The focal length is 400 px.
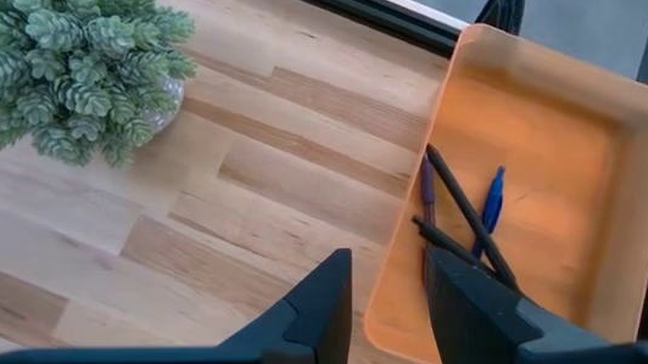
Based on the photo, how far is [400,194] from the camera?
34.4cm

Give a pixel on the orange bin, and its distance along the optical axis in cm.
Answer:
(557, 112), 35.3 cm

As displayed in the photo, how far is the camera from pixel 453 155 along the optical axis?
349mm

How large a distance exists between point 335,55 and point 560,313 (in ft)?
1.00

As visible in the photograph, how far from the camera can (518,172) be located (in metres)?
0.34

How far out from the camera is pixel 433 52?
37.0cm

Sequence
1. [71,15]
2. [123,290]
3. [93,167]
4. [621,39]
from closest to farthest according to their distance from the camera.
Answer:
[71,15] < [123,290] < [93,167] < [621,39]

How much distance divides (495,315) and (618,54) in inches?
65.54

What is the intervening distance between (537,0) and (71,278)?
61.97 inches

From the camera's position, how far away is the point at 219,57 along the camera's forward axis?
37.1 cm

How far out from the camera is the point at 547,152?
34.8cm

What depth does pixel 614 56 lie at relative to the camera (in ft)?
4.28

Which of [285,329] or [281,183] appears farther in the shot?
[281,183]

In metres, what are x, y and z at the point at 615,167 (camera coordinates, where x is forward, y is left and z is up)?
(0.339, -0.268, 0.014)

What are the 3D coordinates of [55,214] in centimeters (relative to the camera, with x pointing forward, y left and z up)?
(34.2, 22.0, -2.8)

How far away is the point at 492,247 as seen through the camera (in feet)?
1.02

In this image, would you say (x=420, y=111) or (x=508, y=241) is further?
(x=420, y=111)

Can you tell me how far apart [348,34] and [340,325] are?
0.34 metres
